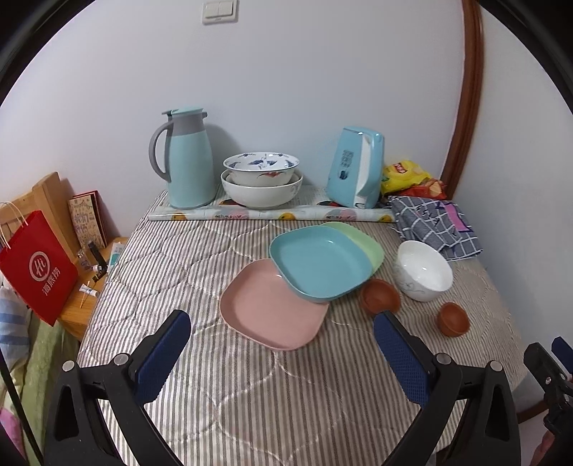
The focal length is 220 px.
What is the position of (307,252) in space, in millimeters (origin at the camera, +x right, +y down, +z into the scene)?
(39, 5, 361)

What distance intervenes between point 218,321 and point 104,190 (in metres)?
0.666

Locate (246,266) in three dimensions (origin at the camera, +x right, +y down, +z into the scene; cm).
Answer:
(-5.8, 2.8, 34.3)

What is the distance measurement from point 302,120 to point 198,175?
0.313m

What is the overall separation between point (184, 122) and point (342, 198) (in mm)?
417

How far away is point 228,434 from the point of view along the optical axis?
7.09 inches

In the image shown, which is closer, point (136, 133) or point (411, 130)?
point (136, 133)

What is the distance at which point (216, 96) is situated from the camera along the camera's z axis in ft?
1.492

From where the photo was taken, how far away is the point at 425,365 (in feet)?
0.206

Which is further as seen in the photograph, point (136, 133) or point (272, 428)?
point (136, 133)

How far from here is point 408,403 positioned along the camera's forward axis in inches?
8.16

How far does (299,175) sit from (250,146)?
0.172 meters

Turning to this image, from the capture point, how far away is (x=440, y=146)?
57.5 cm

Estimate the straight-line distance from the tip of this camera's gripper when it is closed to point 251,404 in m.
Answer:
0.175

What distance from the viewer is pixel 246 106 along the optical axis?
0.485 m

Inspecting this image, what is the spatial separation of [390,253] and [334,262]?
0.172 m

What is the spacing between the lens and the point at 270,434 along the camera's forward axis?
7.32 inches

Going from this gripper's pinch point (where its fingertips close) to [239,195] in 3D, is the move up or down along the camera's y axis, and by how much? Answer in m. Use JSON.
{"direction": "up", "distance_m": 0.149}

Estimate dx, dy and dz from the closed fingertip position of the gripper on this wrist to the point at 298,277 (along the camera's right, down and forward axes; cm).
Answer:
(2.4, 0.8, 19.6)

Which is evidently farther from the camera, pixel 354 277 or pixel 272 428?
pixel 354 277

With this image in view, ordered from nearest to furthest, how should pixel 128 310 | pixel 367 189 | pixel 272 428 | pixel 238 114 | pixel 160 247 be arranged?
pixel 272 428 → pixel 128 310 → pixel 160 247 → pixel 367 189 → pixel 238 114

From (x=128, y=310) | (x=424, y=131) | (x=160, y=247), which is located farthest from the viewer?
(x=424, y=131)

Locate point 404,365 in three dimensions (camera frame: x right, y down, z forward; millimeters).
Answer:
(52, 50, 75)

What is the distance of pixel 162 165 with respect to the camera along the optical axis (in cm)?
51.2

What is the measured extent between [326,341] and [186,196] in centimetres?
43.5

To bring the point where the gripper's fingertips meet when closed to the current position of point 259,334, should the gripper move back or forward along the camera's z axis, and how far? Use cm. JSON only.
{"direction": "forward", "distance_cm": 15.6}

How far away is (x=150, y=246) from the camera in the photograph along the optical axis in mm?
401
